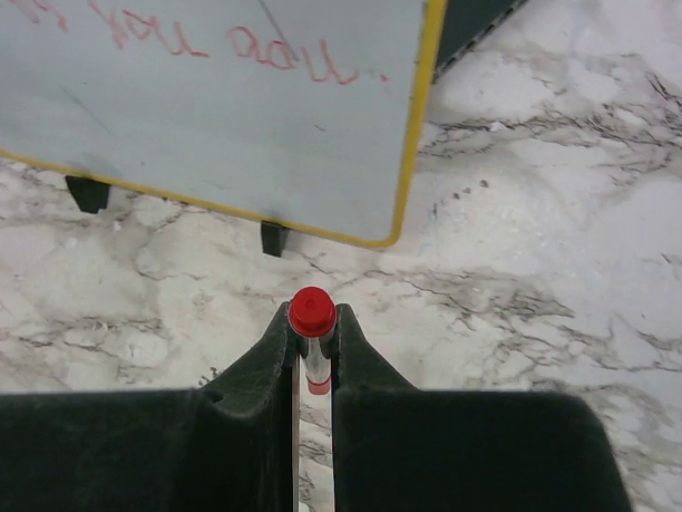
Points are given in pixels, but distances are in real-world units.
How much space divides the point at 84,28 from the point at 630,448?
37.9 cm

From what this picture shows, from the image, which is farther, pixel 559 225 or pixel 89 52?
pixel 559 225

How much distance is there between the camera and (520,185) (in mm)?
279

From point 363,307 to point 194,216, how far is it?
0.137m

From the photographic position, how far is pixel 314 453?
0.309 m

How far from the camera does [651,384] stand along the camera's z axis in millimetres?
272

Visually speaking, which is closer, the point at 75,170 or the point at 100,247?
the point at 75,170

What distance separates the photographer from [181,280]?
31.8cm

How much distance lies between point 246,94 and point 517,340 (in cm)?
22.1

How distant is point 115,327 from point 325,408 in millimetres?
171

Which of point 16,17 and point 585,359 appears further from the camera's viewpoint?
point 585,359

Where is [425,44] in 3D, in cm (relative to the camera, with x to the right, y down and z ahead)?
(2.8, -7.1, 14.5)

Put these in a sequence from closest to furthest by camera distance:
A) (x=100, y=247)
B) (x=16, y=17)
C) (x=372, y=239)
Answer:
(x=16, y=17)
(x=372, y=239)
(x=100, y=247)

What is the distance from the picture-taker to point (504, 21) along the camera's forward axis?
27.4 cm

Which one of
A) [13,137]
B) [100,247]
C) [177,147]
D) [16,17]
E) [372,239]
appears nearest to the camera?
[16,17]

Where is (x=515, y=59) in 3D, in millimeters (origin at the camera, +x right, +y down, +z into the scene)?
(111, -124, 275)

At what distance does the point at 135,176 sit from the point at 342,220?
0.463 feet

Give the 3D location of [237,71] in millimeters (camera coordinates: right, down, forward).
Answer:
(-43, -76, 179)

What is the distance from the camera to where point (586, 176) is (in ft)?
0.893

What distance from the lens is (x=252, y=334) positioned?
12.27 inches

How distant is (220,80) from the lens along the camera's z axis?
0.187 meters

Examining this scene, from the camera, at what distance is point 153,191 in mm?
293

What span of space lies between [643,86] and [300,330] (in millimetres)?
277
